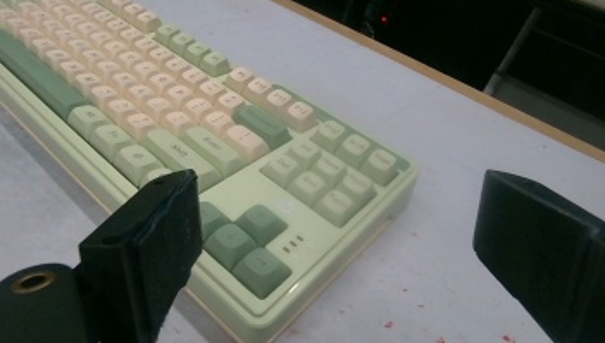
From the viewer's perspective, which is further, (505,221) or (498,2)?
(498,2)

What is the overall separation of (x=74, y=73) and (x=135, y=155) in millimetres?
95

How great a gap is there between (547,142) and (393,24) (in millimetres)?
1714

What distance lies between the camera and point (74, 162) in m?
0.20

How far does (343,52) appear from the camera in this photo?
0.46 meters

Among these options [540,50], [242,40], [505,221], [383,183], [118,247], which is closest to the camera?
[118,247]

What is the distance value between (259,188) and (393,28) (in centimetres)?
194.7

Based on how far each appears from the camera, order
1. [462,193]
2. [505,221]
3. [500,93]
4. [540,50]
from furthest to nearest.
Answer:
[500,93] → [540,50] → [462,193] → [505,221]

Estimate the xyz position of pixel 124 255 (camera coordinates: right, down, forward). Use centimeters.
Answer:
(-3.1, 1.5, 6.4)

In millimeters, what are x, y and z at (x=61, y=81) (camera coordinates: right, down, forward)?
(-150, -56, 236)

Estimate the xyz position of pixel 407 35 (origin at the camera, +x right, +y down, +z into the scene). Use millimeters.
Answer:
(524, -677, 1870)

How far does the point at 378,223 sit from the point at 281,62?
0.794 ft

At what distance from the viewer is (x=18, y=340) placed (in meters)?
0.05

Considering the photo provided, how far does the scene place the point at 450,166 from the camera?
0.31 metres

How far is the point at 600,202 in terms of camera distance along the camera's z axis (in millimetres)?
323

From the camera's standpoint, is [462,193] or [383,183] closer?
[383,183]

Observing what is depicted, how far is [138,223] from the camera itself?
0.233 feet

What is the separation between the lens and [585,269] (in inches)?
2.61

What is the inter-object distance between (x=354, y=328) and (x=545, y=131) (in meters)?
0.41

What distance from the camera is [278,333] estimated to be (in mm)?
162

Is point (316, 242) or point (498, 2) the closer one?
point (316, 242)

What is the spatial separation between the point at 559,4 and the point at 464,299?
1137 mm

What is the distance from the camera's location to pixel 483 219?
9.4cm
